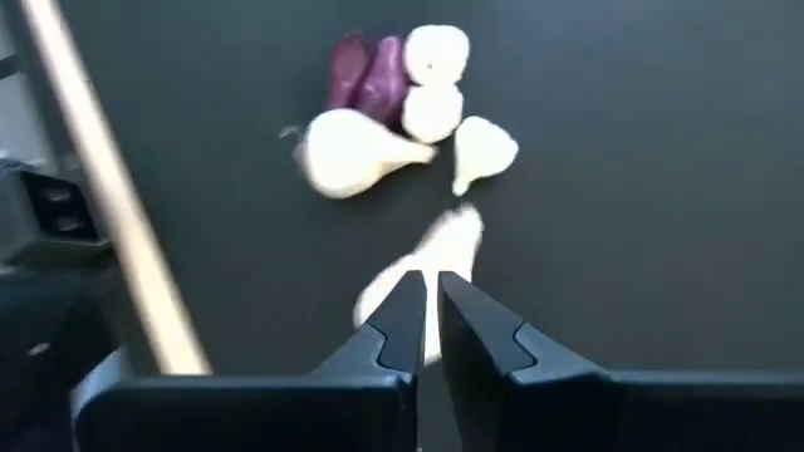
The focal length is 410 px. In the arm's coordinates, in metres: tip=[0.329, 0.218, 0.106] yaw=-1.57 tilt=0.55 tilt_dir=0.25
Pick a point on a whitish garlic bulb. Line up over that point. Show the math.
Whitish garlic bulb: at (486, 148)
Going straight down, the gripper lands at: (454, 297)
Error right in the picture ≈ 0.020 m
Error up in the picture ≈ 0.078 m
Picture right, in the arm's axes = (cos(yaw), sin(yaw)) = (cos(-1.57), sin(-1.57)) = (0.001, -1.000)
Picture up, in the arm's axes = (-sin(yaw), cos(yaw)) = (1.000, 0.001)
Move = error right × picture right + error up × picture up = 0.020 × (0.001, -1.000) + 0.078 × (1.000, 0.001) = (0.078, -0.020) m
Goal = tip + move = (0.329, 0.218) + (0.078, -0.020) = (0.407, 0.198) m
Length of the move = √(0.078² + (-0.020)²) = 0.081 m
Already lined up (within 0.02 m)? 0.081 ≥ 0.02, so no
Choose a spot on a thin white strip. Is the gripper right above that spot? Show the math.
Thin white strip: at (177, 349)
Going straight down, the gripper lands at: (454, 297)
Error right in the picture ≈ -0.164 m
Error up in the picture ≈ -0.031 m
Picture right, in the arm's axes = (cos(yaw), sin(yaw)) = (cos(-1.57), sin(-1.57)) = (0.001, -1.000)
Picture up, in the arm's axes = (-sin(yaw), cos(yaw)) = (1.000, 0.001)
Move = error right × picture right + error up × picture up = -0.164 × (0.001, -1.000) + (-0.031) × (1.000, 0.001) = (-0.031, 0.164) m
Goal = tip + move = (0.329, 0.218) + (-0.031, 0.164) = (0.298, 0.382) m
Length of the move = √((-0.031)² + 0.164²) = 0.167 m
Lined up (within 0.02 m)? 0.167 ≥ 0.02, so no
